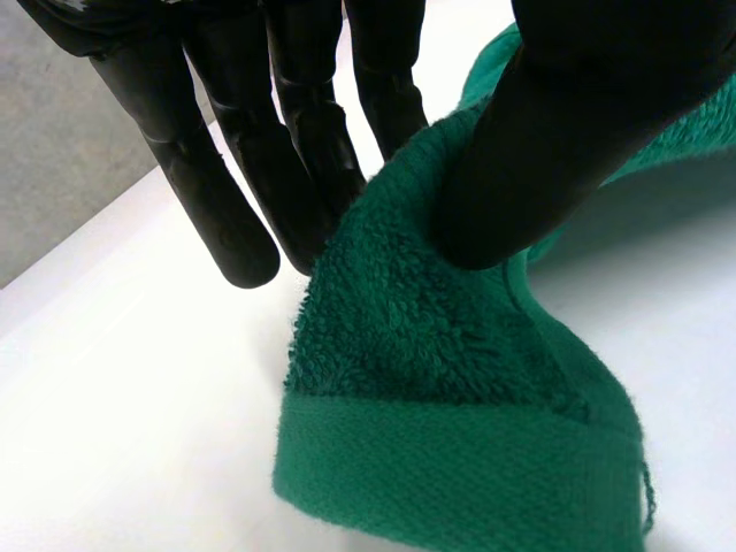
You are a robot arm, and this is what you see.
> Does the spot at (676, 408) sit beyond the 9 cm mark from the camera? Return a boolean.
true
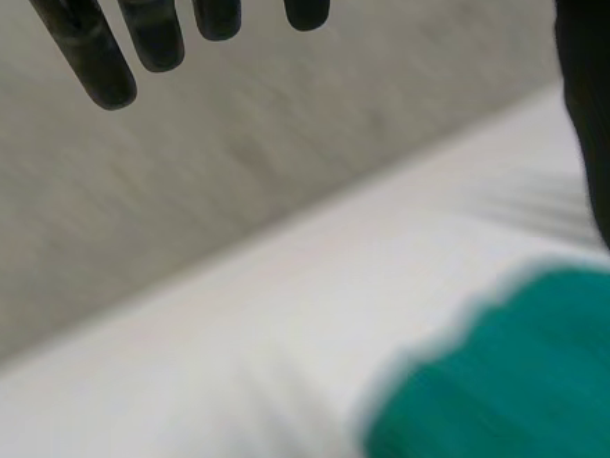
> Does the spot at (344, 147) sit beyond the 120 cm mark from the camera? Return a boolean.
false
